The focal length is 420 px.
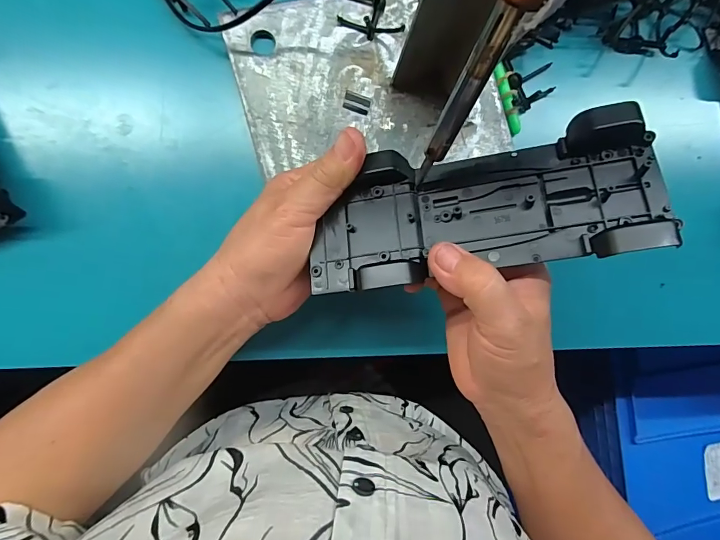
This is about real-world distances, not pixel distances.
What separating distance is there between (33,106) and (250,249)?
21.3 cm

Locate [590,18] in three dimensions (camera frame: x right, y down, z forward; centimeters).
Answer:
(19.3, -21.0, 34.1)

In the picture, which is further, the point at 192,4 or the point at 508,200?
the point at 192,4

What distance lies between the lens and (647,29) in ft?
1.130

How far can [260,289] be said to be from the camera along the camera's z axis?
248mm

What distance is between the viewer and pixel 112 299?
319 millimetres

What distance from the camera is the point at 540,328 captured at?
227mm

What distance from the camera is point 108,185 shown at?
0.312 m

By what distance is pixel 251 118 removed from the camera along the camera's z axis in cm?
31.8

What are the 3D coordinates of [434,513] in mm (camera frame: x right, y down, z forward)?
(40, 129, 221)

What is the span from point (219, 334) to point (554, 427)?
0.207 meters

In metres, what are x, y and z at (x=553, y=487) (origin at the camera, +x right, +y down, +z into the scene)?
(0.122, 0.137, 0.259)

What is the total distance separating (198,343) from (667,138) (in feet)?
1.357

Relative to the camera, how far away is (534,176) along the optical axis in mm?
233

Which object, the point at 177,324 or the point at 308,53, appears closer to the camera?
the point at 177,324

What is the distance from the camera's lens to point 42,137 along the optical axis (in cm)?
31.2

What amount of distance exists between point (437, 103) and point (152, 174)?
223 mm

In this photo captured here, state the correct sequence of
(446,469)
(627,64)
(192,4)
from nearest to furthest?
(446,469) → (192,4) → (627,64)

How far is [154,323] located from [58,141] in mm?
167

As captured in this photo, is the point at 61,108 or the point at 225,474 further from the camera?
the point at 61,108

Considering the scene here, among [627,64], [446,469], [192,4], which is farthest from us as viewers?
[627,64]

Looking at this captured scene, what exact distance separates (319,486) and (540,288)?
167mm

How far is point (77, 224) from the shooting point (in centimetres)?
31.3
